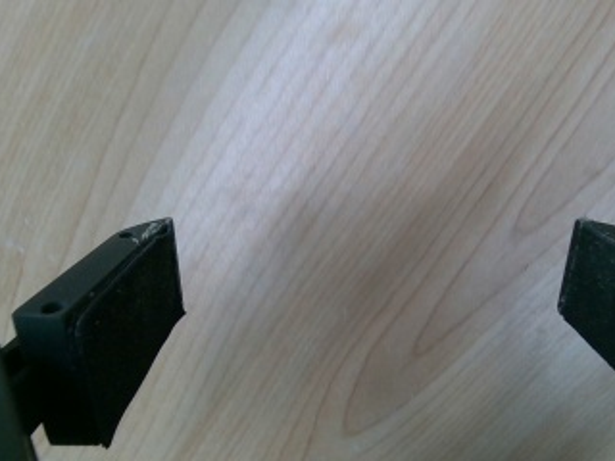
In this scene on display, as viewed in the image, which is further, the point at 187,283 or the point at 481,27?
the point at 187,283

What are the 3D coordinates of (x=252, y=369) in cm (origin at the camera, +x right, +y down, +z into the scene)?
(-2.0, 5.0, 15.2)

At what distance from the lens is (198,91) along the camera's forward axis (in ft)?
0.443

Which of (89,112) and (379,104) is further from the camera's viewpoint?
(89,112)

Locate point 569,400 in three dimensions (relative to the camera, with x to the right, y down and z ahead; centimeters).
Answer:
(8.5, 5.5, 13.0)

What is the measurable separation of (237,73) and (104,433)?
0.104 meters

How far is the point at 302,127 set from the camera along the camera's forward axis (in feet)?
0.428

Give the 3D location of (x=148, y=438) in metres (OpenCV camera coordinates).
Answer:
(-0.063, 0.083, 0.168)

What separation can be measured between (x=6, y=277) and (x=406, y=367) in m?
0.155

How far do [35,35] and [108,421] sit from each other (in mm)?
134

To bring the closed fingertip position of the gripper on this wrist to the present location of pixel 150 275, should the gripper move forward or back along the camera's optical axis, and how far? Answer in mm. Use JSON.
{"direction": "back", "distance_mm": 31}

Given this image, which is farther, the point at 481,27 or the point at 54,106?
the point at 54,106

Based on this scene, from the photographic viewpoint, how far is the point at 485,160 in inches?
4.78

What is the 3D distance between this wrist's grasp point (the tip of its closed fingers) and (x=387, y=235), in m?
0.023

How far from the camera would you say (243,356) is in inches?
5.96

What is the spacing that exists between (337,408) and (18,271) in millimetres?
132

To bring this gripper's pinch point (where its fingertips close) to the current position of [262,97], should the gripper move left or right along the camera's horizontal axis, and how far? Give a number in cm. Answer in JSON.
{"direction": "left", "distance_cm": 2.9}

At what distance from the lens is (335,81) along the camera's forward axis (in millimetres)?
125

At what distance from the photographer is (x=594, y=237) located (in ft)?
0.267

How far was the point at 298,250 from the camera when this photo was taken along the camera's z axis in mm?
139

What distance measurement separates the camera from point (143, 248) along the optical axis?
8.0cm

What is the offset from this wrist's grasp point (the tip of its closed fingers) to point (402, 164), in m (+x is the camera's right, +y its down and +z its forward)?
(0.014, -0.028, 0.014)

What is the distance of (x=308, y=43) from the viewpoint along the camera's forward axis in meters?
0.125

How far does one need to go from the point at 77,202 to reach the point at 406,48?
0.405ft

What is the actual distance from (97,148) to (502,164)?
133 millimetres
